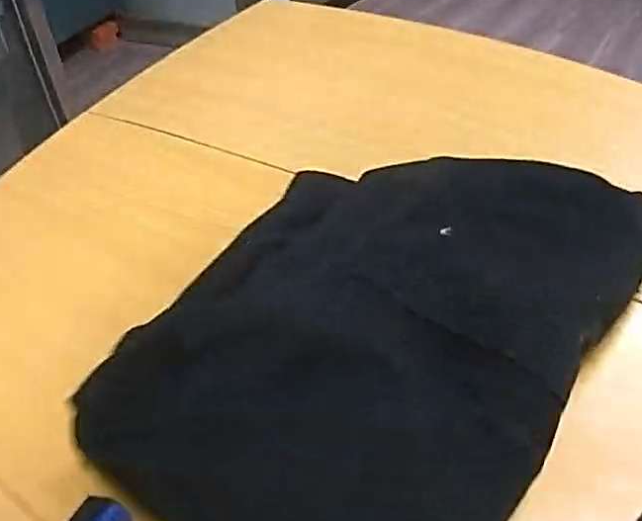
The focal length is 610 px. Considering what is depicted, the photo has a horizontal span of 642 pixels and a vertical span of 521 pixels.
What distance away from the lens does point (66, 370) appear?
1.243ft

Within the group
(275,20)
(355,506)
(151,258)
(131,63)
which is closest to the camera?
(355,506)

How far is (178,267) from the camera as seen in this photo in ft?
1.423

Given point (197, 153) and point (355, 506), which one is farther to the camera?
point (197, 153)

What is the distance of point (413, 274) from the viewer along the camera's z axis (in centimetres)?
37.4

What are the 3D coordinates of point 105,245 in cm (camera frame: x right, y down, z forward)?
(-17.3, -1.5, 46.2)

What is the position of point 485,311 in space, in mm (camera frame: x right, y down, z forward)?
(96, 30, 345)

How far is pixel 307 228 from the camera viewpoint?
1.404 ft

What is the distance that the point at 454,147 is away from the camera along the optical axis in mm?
499

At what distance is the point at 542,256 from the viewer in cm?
37.3

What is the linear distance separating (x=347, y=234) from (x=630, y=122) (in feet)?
1.038

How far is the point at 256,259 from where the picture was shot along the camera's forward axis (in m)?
0.410

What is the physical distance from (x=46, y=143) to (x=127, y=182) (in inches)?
6.08

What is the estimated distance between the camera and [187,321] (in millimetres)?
367

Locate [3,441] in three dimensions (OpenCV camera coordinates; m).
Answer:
(-0.211, 0.111, 0.343)

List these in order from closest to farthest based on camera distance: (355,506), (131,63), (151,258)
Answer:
(355,506) → (151,258) → (131,63)

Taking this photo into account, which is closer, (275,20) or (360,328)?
(360,328)

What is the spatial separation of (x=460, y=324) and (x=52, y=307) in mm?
294

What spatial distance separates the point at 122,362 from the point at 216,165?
8.62 inches

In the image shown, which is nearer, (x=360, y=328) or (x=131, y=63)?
(x=360, y=328)

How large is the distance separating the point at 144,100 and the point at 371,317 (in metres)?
0.409

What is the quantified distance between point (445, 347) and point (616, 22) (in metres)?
2.441

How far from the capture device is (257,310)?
360 millimetres
